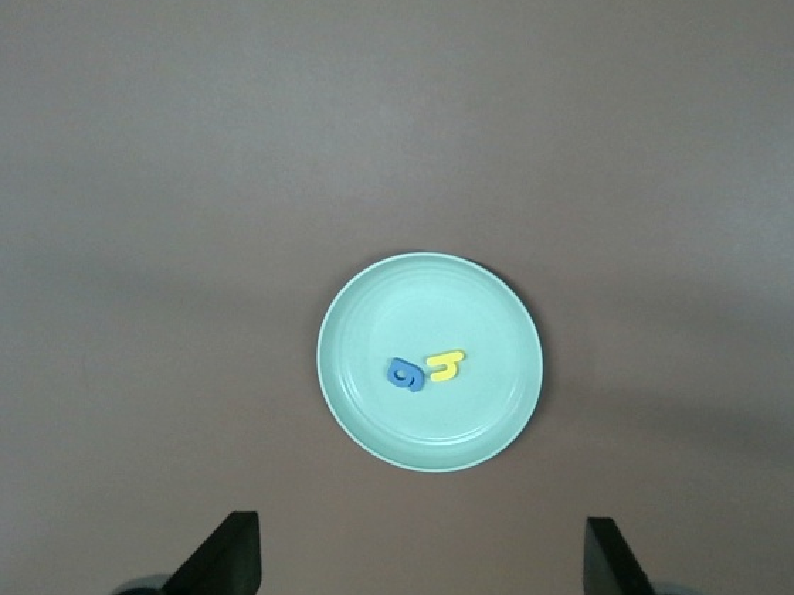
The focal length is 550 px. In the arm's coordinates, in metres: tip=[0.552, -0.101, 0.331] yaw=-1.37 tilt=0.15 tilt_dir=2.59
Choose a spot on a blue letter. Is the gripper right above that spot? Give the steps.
Blue letter: pixel (407, 376)
Spot straight below the gripper: (485, 332)
Gap right in the picture ≈ -0.071 m
Gap up in the picture ≈ -0.040 m
Picture right, in the arm's axes = (cos(yaw), sin(yaw)) = (cos(-1.37), sin(-1.37)) = (0.199, -0.980)
Picture up, in the arm's axes = (-sin(yaw), cos(yaw)) = (0.980, 0.199)
Move = gap right × picture right + gap up × picture up = -0.071 × (0.199, -0.980) + (-0.040) × (0.980, 0.199) = (-0.053, 0.062) m
Target = tip + move = (0.552, -0.101) + (-0.053, 0.062) = (0.499, -0.039) m
Distance to move = √((-0.053)² + 0.062²) = 0.082 m
Lined up (within 0.02 m)? 0.082 ≥ 0.02, so no
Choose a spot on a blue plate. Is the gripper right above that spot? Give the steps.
Blue plate: pixel (430, 350)
Spot straight below the gripper: (485, 332)
Gap right in the picture ≈ -0.050 m
Gap up in the picture ≈ -0.016 m
Picture right, in the arm's axes = (cos(yaw), sin(yaw)) = (cos(-1.37), sin(-1.37)) = (0.199, -0.980)
Picture up, in the arm's axes = (-sin(yaw), cos(yaw)) = (0.980, 0.199)
Move = gap right × picture right + gap up × picture up = -0.050 × (0.199, -0.980) + (-0.016) × (0.980, 0.199) = (-0.026, 0.046) m
Target = tip + move = (0.552, -0.101) + (-0.026, 0.046) = (0.526, -0.055) m
Distance to move = √((-0.026)² + 0.046²) = 0.053 m
Lined up (within 0.02 m)? 0.053 ≥ 0.02, so no
